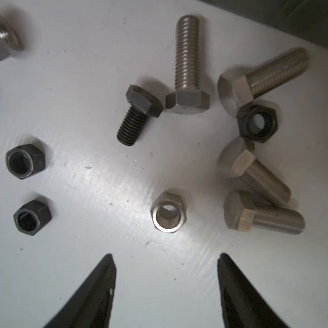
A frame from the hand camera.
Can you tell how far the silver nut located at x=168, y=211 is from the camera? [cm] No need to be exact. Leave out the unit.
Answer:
14
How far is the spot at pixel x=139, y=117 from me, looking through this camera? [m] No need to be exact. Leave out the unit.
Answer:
0.12
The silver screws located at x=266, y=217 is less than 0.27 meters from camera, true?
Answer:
Yes
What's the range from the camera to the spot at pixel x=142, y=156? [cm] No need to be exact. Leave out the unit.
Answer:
13
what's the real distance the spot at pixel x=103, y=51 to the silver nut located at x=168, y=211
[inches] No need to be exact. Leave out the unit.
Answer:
4
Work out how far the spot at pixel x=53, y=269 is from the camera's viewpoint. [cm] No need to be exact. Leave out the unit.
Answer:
15
